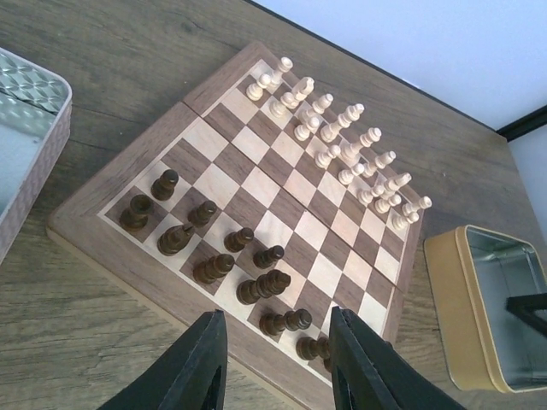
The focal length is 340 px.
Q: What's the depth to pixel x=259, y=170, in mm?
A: 301 mm
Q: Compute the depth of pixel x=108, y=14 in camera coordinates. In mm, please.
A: 308 mm
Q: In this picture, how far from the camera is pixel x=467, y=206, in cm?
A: 54.0 cm
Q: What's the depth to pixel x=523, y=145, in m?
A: 0.769 m
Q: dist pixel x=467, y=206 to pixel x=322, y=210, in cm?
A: 34.2 cm
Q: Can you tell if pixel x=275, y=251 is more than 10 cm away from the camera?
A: yes
